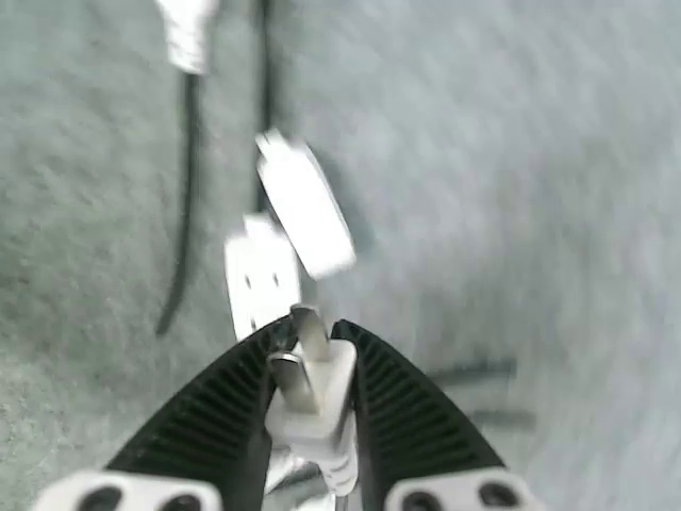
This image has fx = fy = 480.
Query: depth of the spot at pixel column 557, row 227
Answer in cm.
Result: Around 23.1cm
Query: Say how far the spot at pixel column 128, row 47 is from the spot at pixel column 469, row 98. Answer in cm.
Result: Around 13.5cm
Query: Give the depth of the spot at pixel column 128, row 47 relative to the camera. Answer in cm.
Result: Around 18.1cm
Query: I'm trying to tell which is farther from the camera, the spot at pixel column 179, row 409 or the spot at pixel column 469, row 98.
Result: The spot at pixel column 469, row 98
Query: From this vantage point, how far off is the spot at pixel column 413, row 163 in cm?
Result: Around 21.0cm
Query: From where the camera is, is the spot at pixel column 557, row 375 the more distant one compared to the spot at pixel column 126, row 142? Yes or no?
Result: Yes
